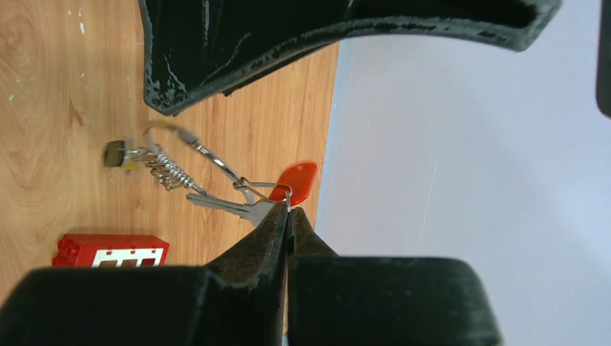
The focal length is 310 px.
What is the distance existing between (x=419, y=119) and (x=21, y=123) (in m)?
0.58

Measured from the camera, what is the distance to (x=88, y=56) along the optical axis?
27.0cm

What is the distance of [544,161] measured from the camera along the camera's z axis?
525 millimetres

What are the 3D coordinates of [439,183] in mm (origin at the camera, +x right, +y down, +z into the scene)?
(260, 21, 610)

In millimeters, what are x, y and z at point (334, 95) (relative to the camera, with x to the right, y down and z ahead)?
(63, -170, 687)

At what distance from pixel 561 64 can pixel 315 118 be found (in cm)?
41.7

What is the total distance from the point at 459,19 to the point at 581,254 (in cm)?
64.3

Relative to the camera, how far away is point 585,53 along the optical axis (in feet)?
1.59

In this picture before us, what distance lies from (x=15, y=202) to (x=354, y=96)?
0.57 meters

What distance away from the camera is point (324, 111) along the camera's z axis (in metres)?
0.67

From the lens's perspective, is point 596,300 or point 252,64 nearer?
point 252,64

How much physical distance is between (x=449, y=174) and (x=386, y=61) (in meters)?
0.25

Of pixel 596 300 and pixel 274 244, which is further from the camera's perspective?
pixel 596 300

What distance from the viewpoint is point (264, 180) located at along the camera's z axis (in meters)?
0.54

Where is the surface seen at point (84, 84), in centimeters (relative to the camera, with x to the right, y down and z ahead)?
(-19.6, -7.9, 27.2)

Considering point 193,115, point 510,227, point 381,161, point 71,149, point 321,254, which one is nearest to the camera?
point 321,254

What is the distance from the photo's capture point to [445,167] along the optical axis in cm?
60.1

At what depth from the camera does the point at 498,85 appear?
21.39 inches

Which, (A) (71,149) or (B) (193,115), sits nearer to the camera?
(A) (71,149)

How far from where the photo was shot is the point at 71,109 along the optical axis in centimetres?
26.8

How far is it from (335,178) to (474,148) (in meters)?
0.29

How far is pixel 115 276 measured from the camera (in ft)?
0.11

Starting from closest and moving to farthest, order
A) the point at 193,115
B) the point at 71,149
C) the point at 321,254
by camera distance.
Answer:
1. the point at 321,254
2. the point at 71,149
3. the point at 193,115
